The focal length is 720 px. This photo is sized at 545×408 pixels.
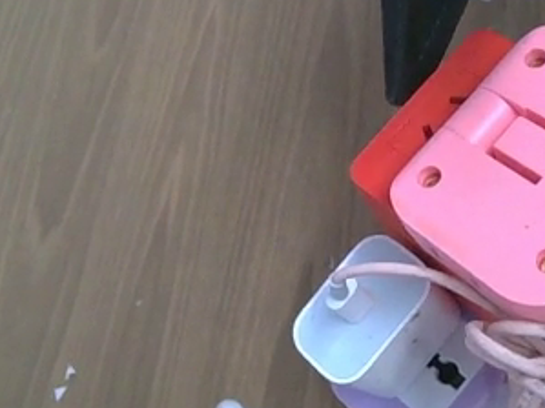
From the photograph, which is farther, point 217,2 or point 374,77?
point 217,2

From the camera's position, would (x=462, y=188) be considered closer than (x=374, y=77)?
Yes

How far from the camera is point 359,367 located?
0.640ft

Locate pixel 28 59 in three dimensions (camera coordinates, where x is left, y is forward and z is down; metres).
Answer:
(0.138, 0.435, -0.083)

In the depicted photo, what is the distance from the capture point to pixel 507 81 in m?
0.17

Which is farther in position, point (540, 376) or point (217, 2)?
point (217, 2)

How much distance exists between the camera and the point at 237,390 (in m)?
0.29

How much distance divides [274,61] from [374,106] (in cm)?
6.3

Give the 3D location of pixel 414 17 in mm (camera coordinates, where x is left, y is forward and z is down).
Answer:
(-42, 208, -55)

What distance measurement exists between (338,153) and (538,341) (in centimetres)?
17.4

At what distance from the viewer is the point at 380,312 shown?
0.643ft

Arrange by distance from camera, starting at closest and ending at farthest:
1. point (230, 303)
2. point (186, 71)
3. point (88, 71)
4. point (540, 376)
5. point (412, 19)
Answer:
point (540, 376) < point (412, 19) < point (230, 303) < point (186, 71) < point (88, 71)

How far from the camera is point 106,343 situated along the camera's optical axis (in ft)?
1.08

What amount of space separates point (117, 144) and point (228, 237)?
90 mm

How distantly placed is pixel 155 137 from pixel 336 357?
0.20m

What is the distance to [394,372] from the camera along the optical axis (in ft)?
0.69

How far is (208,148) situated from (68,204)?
0.08m

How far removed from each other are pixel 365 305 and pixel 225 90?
0.626ft

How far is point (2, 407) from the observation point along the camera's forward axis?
1.124ft

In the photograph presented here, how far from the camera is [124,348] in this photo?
325mm

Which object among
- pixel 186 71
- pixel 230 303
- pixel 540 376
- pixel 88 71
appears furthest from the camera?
pixel 88 71

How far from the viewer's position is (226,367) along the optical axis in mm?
298

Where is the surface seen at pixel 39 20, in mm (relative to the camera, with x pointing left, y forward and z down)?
(134, 444, -107)
